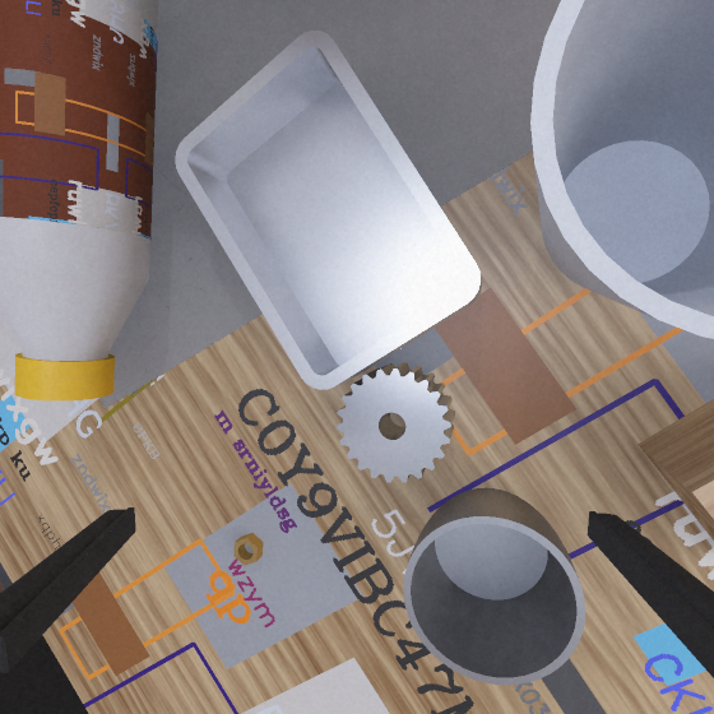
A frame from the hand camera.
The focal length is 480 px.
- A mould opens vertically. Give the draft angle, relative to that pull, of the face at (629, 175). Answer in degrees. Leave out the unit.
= 90
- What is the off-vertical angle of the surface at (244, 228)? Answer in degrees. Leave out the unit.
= 0
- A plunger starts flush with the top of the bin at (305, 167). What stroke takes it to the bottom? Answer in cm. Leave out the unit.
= 2.3
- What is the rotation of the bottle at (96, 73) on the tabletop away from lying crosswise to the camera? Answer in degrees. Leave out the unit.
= 85
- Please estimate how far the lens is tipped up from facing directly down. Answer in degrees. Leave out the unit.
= 16
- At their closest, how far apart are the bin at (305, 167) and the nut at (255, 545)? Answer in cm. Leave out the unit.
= 7.1
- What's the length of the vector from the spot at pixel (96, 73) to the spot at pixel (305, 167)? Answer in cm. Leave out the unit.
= 6.6
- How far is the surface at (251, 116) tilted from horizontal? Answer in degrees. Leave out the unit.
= 90
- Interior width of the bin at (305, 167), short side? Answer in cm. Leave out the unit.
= 5.2
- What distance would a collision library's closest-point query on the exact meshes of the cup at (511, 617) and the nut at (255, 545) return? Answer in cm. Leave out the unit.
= 6.2
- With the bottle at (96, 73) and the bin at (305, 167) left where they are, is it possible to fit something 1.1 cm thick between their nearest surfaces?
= yep
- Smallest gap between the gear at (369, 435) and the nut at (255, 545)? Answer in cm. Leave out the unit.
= 5.7
